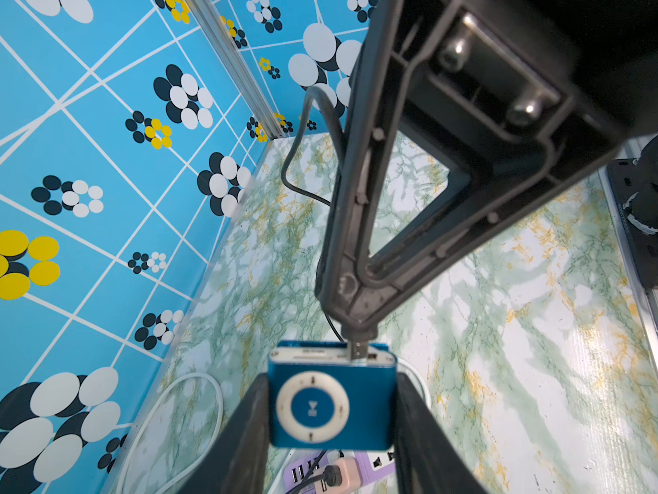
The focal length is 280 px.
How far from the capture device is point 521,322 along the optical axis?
0.381 m

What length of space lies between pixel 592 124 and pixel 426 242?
0.045 meters

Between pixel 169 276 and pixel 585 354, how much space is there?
690 mm

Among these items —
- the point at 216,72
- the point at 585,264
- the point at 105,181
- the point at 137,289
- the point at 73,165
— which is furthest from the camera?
the point at 216,72

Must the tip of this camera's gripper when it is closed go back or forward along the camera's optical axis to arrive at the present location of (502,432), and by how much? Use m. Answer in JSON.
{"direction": "forward", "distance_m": 0.238}

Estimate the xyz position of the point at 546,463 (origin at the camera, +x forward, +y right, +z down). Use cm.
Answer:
(31.2, 23.4, 21.9)

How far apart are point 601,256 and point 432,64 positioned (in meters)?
0.478

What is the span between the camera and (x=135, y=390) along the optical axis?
533 millimetres

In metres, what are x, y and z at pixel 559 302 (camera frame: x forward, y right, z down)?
(0.377, 0.309, 0.069)

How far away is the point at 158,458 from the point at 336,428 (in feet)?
1.674

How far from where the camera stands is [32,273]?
1.287 ft

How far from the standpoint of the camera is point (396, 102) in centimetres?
6.5

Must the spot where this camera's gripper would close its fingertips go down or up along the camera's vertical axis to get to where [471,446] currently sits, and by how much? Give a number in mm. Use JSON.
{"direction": "down", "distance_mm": 174}

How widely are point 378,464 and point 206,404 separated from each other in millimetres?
287

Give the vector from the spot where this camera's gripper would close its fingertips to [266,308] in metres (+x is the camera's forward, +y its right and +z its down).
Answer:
(0.423, -0.115, 0.060)

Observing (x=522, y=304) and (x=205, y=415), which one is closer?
(x=522, y=304)

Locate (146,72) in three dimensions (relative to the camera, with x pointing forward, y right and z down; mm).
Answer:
(502, -345, -309)

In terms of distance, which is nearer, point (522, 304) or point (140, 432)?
point (522, 304)

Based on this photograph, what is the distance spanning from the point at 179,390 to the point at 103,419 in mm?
137

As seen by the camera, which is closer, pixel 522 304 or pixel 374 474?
pixel 374 474

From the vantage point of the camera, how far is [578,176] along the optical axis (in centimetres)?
6.9

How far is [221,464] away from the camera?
0.202ft

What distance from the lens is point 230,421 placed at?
73mm

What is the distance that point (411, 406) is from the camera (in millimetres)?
79

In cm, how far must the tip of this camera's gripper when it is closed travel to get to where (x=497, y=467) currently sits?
34.7

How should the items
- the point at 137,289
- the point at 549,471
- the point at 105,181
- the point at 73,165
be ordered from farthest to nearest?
the point at 137,289 > the point at 105,181 > the point at 73,165 > the point at 549,471

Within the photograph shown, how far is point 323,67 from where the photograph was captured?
25.32 inches
